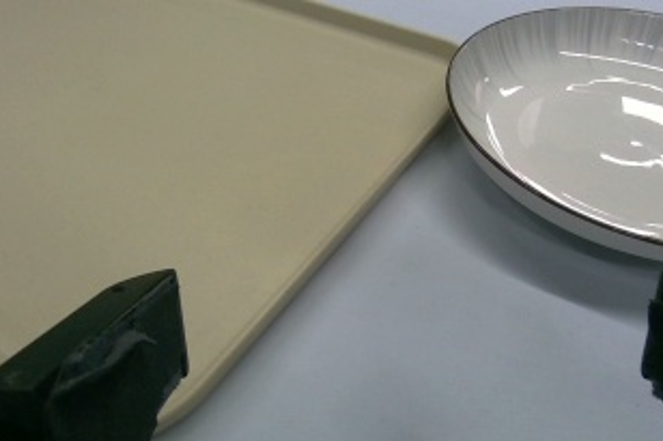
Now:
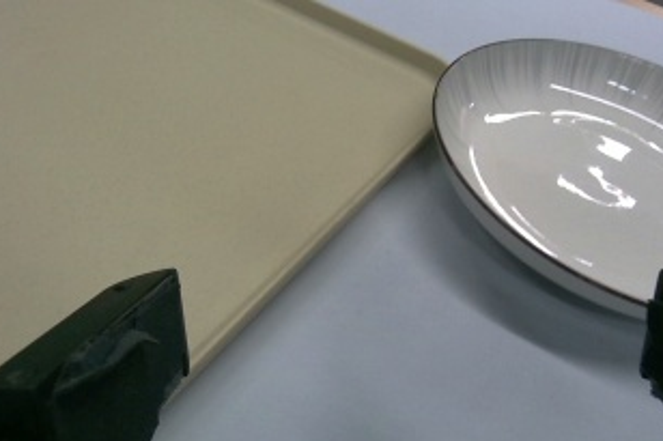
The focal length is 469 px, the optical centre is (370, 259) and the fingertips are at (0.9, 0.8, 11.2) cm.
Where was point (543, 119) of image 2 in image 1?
[561, 86]
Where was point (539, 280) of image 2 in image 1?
[571, 239]
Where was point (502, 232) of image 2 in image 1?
[528, 197]
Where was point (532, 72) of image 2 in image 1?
[546, 41]
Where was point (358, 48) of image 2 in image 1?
[370, 43]
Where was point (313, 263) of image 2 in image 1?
[345, 244]
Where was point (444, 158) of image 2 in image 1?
[464, 135]
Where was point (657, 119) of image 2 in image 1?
out of view
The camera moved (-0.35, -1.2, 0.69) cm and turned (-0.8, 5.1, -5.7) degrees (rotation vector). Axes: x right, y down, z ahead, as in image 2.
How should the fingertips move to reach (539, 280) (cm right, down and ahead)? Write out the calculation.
In image 1: (571, 239)
Lens distortion: small
With the camera's turn undone = (571, 239) rotated by (0.8, -5.1, 5.7) degrees = (525, 251)
Parallax in y = 251 − 280 = -29 px
Pixels from centre = 251 − 259 = -8 px
Depth = (focal length × move down − pixels from centre × move ahead) ÷ parallax = (469 × (-1.2) − (-8) × 0.69) ÷ (-29) = (-562.8 − (-5.52)) ÷ (-29) = -557.28 ÷ (-29) = 19.2 cm
Right of the camera = (x − centre x) × depth ÷ focal length = (539 − 370) × 19.2 ÷ 469 = 6.9 cm
Down from the camera = (y − centre y) × depth ÷ focal length = (280 − 259) × 19.2 ÷ 469 = 0.9 cm
From the fingertips = (right, down, depth) − fingertips = (6.9, 0.9, 19.2) − (0.9, 0.8, 11.2) = (6.0, 0.1, 8.0) cm
Is that point where the fingertips would close? no
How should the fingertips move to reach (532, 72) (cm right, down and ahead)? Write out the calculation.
In image 1: (546, 41)
Lens distortion: small
With the camera's turn undone = (546, 41) rotated by (0.8, -5.1, 5.7) degrees = (521, 56)
Parallax in y = 56 − 72 = -16 px
Pixels from centre = 56 − 259 = -203 px
Depth = (focal length × move down − pixels from centre × move ahead) ÷ parallax = (469 × (-1.2) − (-203) × 0.69) ÷ (-16) = (-562.8 − (-140.07)) ÷ (-16) = -422.73 ÷ (-16) = 26.4 cm
Right of the camera = (x − centre x) × depth ÷ focal length = (532 − 370) × 26.4 ÷ 469 = 9.1 cm
Down from the camera = (y − centre y) × depth ÷ focal length = (72 − 259) × 26.4 ÷ 469 = -10.5 cm
From the fingertips = (right, down, depth) − fingertips = (9.1, -10.5, 26.4) − (0.9, 0.8, 11.2) = (8.2, -11.3, 15.2) cm
Is that point where the fingertips would close? no
